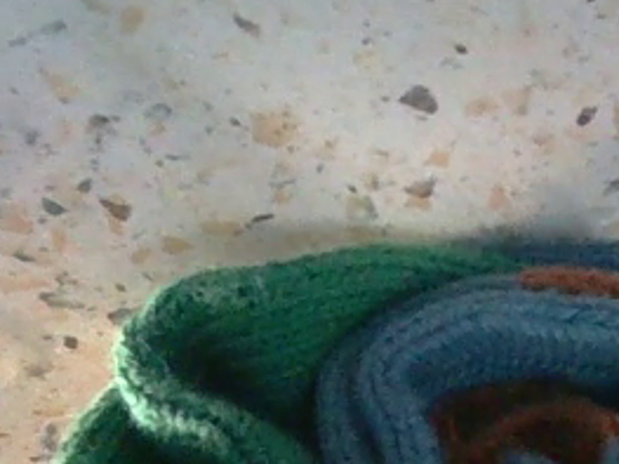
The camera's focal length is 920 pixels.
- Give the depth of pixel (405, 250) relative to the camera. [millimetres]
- about 80 mm
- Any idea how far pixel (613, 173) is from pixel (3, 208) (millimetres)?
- about 51 mm
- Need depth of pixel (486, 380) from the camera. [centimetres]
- about 7.9 cm
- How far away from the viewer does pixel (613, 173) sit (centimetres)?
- about 7.6 cm
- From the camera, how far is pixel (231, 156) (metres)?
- about 0.075 m
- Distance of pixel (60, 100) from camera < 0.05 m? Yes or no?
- no
